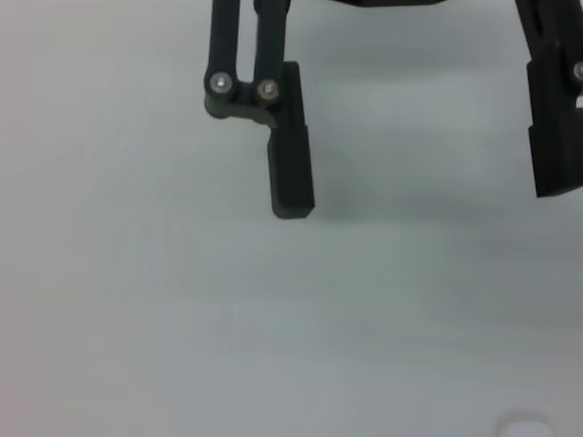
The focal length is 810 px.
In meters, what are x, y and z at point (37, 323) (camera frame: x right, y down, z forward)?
(-0.071, 0.029, 0.238)

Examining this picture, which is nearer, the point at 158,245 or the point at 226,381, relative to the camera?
the point at 226,381

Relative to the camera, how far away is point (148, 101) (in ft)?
0.967

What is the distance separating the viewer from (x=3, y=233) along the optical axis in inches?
10.19

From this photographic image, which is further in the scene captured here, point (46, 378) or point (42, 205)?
point (42, 205)

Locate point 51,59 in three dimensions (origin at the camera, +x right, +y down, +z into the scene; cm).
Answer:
(-8.8, -5.9, 31.1)

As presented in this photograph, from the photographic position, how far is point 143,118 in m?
0.289

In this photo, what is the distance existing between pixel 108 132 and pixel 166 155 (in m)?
0.023

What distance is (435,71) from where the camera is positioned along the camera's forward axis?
30.2 cm

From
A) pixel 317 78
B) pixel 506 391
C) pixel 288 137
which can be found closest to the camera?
pixel 288 137

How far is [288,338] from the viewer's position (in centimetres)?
23.1

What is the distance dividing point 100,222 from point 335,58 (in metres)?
0.109

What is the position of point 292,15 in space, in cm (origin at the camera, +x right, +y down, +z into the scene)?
(0.1, -8.1, 32.5)

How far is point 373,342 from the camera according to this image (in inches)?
9.02

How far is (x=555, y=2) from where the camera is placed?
17.3 cm

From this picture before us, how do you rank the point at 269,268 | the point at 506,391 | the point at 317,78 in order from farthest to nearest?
the point at 317,78, the point at 269,268, the point at 506,391

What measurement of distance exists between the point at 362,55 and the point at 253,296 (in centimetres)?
11.5

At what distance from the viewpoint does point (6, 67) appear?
30.8 cm

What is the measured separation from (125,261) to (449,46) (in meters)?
0.149

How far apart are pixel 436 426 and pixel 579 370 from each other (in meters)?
0.044

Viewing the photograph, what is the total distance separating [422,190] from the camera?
26.4cm

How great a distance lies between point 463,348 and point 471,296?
0.018 meters
